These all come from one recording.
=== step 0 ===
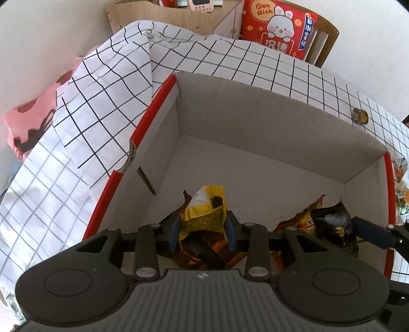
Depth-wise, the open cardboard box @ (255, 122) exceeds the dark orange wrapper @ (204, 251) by 6 cm.
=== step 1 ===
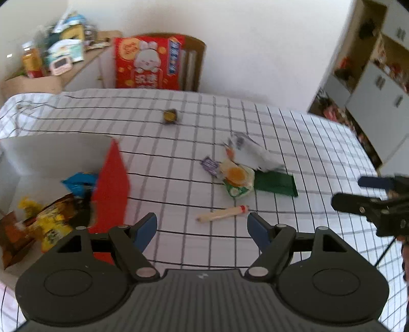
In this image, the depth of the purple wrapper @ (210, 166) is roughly 34 cm.
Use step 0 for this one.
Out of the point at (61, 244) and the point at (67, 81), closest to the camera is the point at (61, 244).
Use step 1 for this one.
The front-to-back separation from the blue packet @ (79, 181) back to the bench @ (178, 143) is 15 cm.
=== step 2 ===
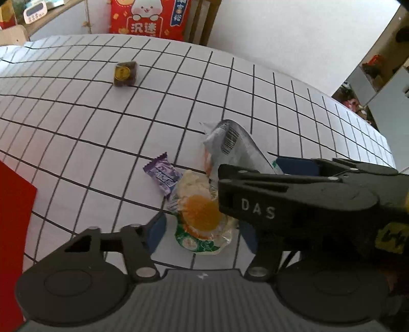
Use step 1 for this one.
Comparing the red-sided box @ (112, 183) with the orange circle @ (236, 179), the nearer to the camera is the red-sided box.
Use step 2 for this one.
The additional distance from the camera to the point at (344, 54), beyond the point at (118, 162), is 49 cm.
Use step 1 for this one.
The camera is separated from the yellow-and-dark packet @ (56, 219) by 19 cm.
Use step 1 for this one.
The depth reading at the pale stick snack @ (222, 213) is 29 cm.
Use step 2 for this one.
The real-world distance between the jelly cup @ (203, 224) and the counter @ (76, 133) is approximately 17 cm.
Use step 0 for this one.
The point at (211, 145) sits 27 cm from the camera.
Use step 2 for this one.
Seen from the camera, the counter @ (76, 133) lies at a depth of 18 cm.
